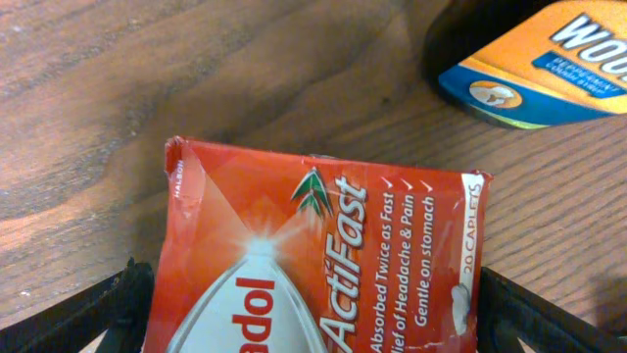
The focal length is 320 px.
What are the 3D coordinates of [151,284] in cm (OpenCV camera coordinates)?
(-4.8, 3.3, 9.5)

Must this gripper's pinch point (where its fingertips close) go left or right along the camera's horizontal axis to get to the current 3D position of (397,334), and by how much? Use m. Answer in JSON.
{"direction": "right", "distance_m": 0.021}

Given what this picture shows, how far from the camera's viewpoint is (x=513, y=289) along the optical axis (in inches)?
3.06

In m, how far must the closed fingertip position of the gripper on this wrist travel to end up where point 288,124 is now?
0.055

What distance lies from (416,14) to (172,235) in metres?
0.106

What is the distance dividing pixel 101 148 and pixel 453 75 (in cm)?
11.4

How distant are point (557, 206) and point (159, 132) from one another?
14.2 cm

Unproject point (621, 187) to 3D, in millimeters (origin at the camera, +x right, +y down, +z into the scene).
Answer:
(112, 5, 113)

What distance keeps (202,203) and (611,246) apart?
14.0cm

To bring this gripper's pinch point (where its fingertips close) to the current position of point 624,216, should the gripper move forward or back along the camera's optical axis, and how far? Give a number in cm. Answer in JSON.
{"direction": "forward", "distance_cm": 1.9}

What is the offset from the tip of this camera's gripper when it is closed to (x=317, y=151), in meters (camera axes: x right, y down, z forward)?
(0.003, -0.043, 0.014)

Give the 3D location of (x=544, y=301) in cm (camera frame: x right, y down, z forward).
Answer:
(5.3, 2.9, 7.2)

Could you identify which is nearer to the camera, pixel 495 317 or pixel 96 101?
pixel 495 317

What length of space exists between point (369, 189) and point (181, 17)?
0.088 meters

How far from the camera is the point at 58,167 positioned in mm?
106

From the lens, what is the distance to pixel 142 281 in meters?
0.088

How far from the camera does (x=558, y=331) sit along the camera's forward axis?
0.061 meters

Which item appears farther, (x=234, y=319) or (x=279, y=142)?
(x=279, y=142)

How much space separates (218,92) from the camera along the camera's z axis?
0.355ft

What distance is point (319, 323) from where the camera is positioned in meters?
0.075

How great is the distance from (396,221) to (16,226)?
0.123 m

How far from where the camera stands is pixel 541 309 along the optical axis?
68mm

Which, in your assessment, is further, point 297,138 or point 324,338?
point 297,138

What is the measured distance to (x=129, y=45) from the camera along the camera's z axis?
0.352 feet

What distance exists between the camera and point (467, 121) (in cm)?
11.1
